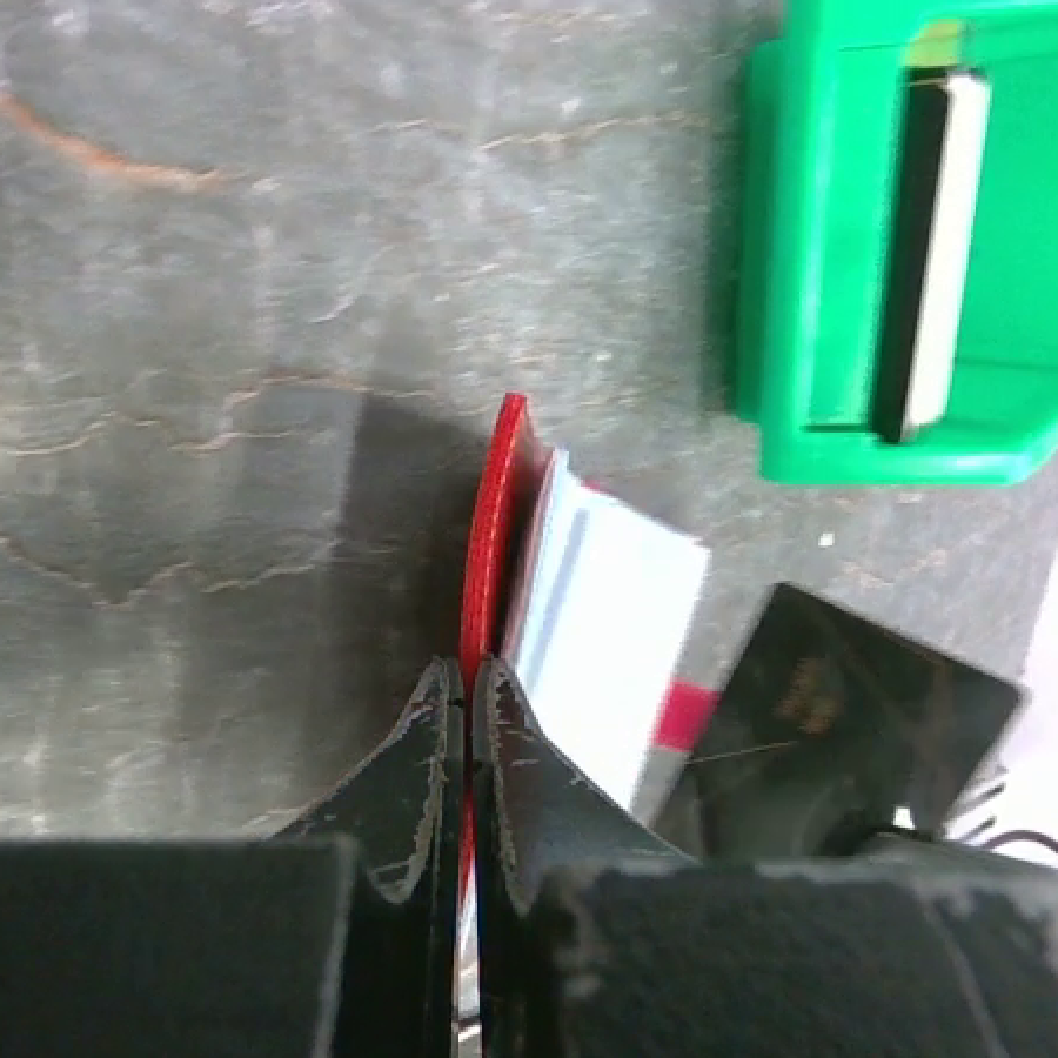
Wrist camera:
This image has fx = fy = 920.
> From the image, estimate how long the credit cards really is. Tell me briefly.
Looks like 3.4 in.
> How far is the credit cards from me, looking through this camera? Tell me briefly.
Depth: 8.8 in.
